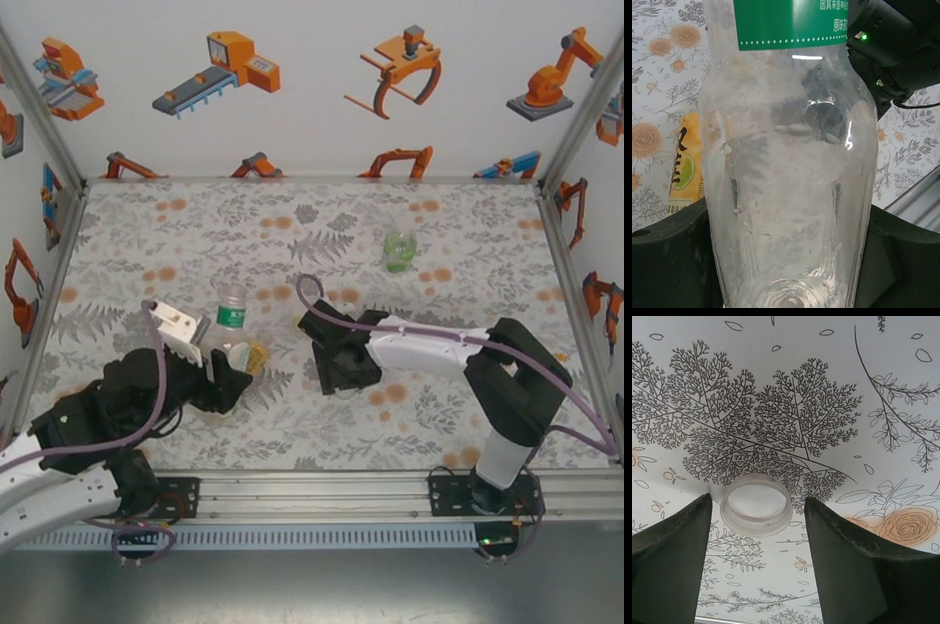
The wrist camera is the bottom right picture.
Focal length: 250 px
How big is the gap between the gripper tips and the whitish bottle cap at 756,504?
0.7 cm
